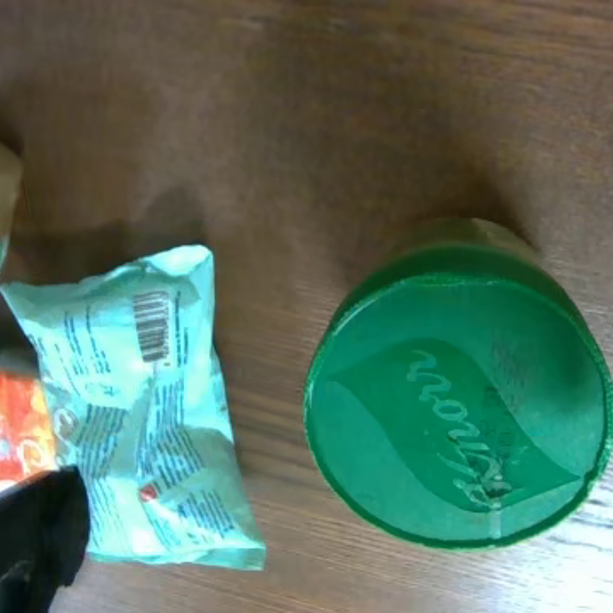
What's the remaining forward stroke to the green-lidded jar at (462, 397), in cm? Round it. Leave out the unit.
3
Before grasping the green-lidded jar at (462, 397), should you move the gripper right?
Yep.
